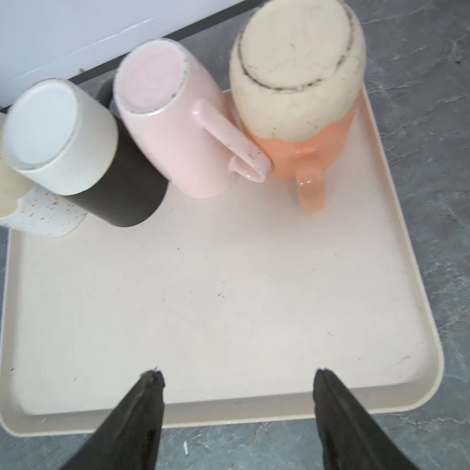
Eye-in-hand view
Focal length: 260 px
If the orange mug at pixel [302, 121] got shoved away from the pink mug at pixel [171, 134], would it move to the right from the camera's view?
yes
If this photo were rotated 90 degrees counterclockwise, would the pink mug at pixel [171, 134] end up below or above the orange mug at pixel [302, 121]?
below
